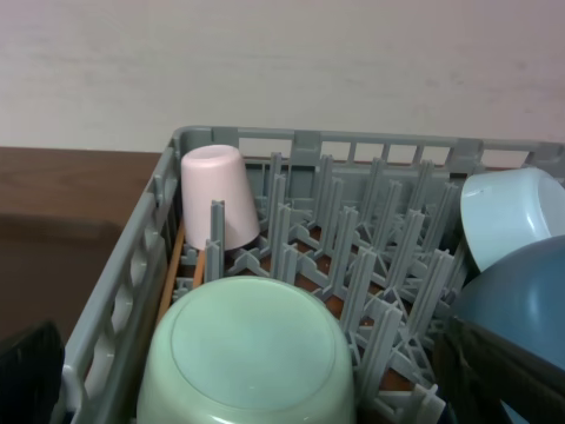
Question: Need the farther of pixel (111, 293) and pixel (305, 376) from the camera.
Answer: pixel (111, 293)

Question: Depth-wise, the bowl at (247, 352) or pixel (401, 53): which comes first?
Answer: the bowl at (247, 352)

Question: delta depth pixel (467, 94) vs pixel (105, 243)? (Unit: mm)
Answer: approx. 205 millimetres

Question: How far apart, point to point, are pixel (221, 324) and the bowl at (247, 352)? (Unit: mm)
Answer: approx. 20 millimetres

